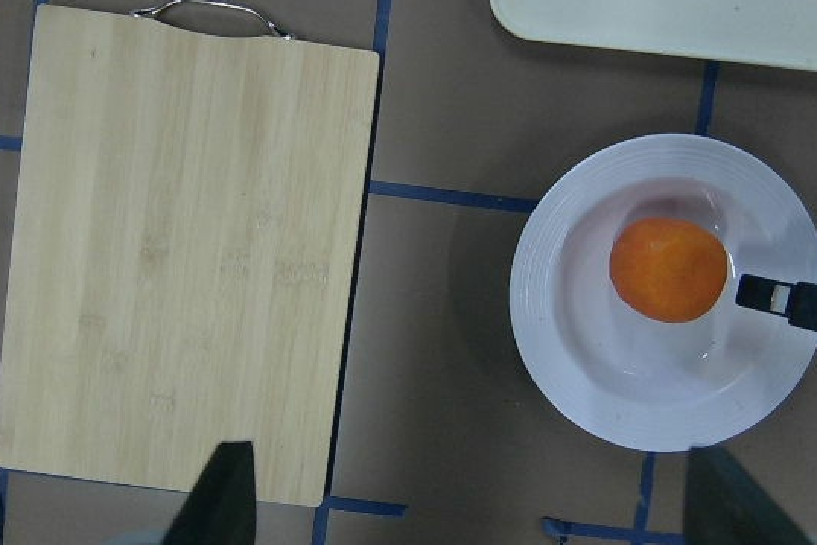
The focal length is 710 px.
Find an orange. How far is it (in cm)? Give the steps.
Pixel: (668, 265)
Opposite edges: (668, 218), (668, 321)
Apparent span = 321 - 218 = 103 px
Actual span ≈ 6.8 cm
Distance = focal length × actual span / apparent span = 710 × 6.8 / 103 = 46.9 cm
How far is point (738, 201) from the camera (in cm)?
49.5
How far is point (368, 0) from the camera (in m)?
0.51
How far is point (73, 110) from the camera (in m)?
0.51
